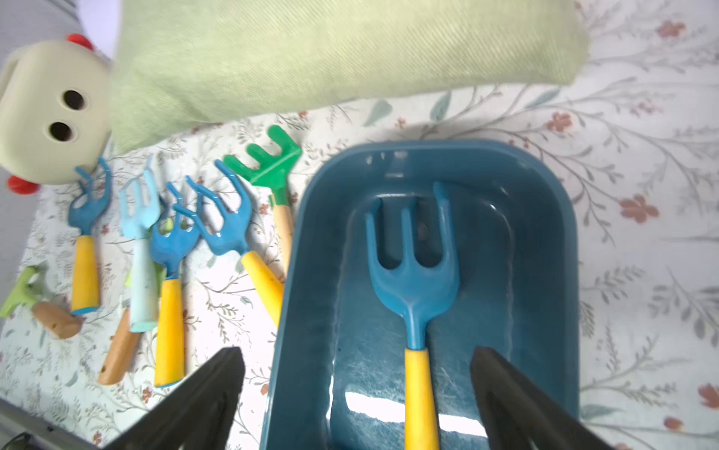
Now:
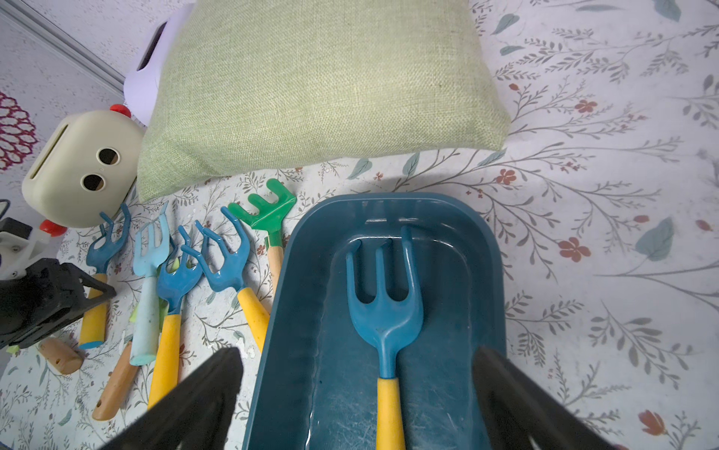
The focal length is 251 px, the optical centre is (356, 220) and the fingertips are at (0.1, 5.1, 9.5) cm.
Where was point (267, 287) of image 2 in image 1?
[274, 250]
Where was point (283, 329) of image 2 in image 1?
[299, 298]
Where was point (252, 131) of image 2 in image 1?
[249, 60]
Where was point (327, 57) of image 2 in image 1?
out of view
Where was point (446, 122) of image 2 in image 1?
[506, 43]
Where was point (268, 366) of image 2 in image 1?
[286, 336]
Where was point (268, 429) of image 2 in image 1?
[288, 400]
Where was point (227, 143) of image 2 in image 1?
[217, 77]
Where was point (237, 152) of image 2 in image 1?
[230, 90]
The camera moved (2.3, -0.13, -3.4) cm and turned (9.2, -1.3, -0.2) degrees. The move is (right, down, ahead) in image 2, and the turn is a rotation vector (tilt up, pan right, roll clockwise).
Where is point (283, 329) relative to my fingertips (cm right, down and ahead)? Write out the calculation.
Same point in image 1: (299, 298)
Lens distortion: small
Without the rotation = (299, 298) rotated by (-9.2, 1.3, 0.2) degrees = (301, 344)
Shift in x = 301 - 283 = 18 px
Pixels from centre = 301 - 356 = -55 px
Depth = (focal length · move right - pixels from centre · move ahead) / shift = (251 · 2.3 - (-55) · (-3.4)) / 18 = (577.3 - 187) / 18 = 390.3 / 18 = 21.7 cm
Right of the camera ≈ -6.3 cm
Down from the camera ≈ 8.8 cm
Offset = (right, down, depth) - fingertips = (-6.3, 8.8, 21.7) - (0.1, 5.1, 9.5) = (-6.4, 3.7, 12.2) cm
Would the fingertips close on that exact spot? no
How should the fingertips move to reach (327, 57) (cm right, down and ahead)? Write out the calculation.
Same point in image 1: out of view, so can't triangulate
Depth ≈ 20.3 cm
Right of the camera ≈ -2.3 cm
Down from the camera ≈ -12.3 cm
Offset = (right, down, depth) - fingertips = (-2.3, -12.3, 20.3) - (0.1, 5.1, 9.5) = (-2.4, -17.4, 10.8) cm
Would the fingertips close on that exact spot? no
